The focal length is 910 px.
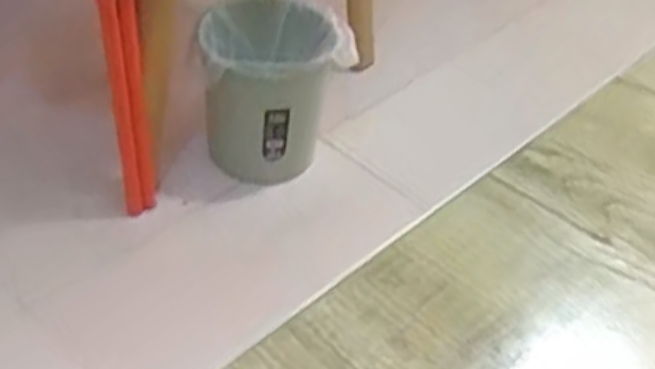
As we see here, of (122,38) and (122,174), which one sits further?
(122,174)

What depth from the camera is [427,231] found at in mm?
425

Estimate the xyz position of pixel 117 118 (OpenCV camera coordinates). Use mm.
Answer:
(-342, -107, 1474)

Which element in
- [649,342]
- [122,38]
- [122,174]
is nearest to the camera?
[649,342]

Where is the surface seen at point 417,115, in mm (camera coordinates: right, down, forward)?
(159, -122, 1637)

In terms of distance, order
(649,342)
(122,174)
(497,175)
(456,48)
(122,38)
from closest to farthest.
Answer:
(649,342)
(497,175)
(122,38)
(122,174)
(456,48)

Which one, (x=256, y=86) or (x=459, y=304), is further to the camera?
(x=256, y=86)

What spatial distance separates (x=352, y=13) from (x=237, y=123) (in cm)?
36.9

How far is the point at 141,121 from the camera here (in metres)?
1.49

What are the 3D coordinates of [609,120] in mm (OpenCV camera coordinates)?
(151, -34, 497)

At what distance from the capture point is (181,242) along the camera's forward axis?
1486 millimetres

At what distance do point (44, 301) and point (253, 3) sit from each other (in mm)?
595

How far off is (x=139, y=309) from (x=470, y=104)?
0.70 metres

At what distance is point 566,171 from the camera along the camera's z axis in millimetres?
463

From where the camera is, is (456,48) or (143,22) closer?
(143,22)

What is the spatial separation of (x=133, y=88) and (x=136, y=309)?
1.165 ft

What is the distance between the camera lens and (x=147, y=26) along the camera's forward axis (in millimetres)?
1367

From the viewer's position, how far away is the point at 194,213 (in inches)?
58.98

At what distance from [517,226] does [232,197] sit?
1107 mm

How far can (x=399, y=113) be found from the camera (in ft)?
5.33

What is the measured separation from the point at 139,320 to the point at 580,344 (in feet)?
3.84

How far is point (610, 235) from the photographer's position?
1.420 feet

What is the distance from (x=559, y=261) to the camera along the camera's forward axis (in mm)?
417
